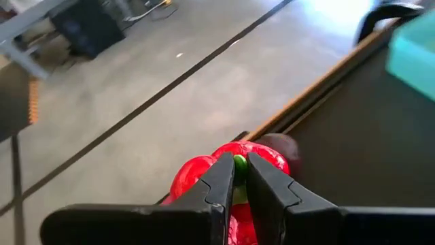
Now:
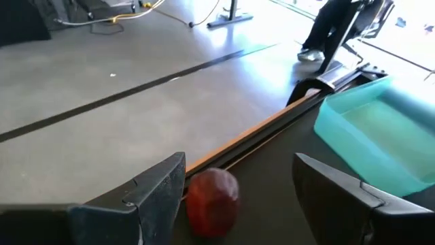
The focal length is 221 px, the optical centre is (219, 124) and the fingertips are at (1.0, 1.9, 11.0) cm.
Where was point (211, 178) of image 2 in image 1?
[269, 145]
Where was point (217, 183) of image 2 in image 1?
[275, 148]
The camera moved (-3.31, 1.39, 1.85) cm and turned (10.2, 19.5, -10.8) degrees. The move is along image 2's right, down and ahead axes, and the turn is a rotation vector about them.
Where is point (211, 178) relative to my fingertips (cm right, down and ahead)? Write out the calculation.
In image 1: (269, 145)
Lens distortion: small
Corrected for the turn = (269, 145) rotated by (-10.2, -19.5, 10.8) degrees = (185, 187)
Disparity in x = 185 - 211 = -26 px
Pixels from centre = 185 - 219 = -34 px
Depth = (focal length * move right - pixels from centre * move ahead) / disparity = (221 * (-3.31) - (-34) * 1.85) / (-26) = (-731.51 - (-62.9)) / (-26) = -668.61 / (-26) = 25.7 cm
Right of the camera = (x - centre x) * depth / focal length = (211 - 219) * 25.7 / 221 = -0.9 cm
Down from the camera = (y - centre y) * depth / focal length = (178 - 124) * 25.7 / 221 = 6.3 cm
Offset = (right, down, depth) - fingertips = (-0.9, 6.3, 25.7) - (1.0, 1.9, 11.0) = (-1.9, 4.4, 14.7) cm
Would closing now pinch that exact spot? no
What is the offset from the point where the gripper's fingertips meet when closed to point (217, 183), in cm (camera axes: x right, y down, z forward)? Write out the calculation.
In image 1: (275, 148)
Lens distortion: small
Corrected for the turn = (275, 148) rotated by (-10.2, -19.5, 10.8) degrees = (190, 191)
Disparity in x = 190 - 217 = -27 px
Pixels from centre = 190 - 219 = -29 px
Depth = (focal length * move right - pixels from centre * move ahead) / disparity = (221 * (-3.31) - (-29) * 1.85) / (-27) = (-731.51 - (-53.65)) / (-27) = -677.86 / (-27) = 25.1 cm
Right of the camera = (x - centre x) * depth / focal length = (217 - 219) * 25.1 / 221 = -0.2 cm
Down from the camera = (y - centre y) * depth / focal length = (183 - 124) * 25.1 / 221 = 6.7 cm
Offset = (right, down, depth) - fingertips = (-0.2, 6.7, 25.1) - (1.0, 1.9, 11.0) = (-1.2, 4.8, 14.1) cm
Would closing now pinch that exact spot? no
